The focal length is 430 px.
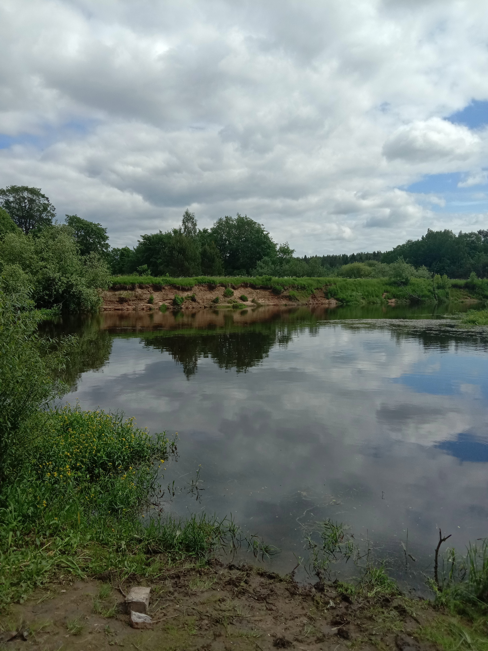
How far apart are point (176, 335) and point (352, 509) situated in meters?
21.9

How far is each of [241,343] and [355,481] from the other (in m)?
17.1

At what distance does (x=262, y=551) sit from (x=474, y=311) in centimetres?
3970

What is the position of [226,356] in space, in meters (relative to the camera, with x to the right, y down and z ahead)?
(-0.83, 1.48, 20.27)

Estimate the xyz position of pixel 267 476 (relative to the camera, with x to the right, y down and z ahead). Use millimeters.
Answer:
(430, 2737, 7742)

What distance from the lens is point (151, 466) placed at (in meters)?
8.12

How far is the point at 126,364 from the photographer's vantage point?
18.3 metres

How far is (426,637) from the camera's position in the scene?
4062 millimetres

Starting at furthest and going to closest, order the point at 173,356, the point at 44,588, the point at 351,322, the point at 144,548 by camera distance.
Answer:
the point at 351,322
the point at 173,356
the point at 144,548
the point at 44,588

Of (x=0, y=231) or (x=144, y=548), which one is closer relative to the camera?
(x=144, y=548)

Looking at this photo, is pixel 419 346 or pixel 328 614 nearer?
pixel 328 614

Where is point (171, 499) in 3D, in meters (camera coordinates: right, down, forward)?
(-1.20, 2.87, 7.04)

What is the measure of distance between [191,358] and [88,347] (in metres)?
6.53

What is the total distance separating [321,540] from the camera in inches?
232

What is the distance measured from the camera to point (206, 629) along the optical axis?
13.4 ft

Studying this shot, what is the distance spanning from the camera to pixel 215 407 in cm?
1202

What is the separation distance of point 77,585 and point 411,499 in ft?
16.8

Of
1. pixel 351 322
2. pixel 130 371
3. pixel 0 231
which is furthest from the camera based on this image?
pixel 0 231

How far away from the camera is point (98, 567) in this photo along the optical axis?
4.82 m

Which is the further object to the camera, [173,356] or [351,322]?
[351,322]

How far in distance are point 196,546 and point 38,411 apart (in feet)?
9.89

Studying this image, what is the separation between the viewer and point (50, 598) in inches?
166

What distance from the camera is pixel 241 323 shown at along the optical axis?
35219 mm
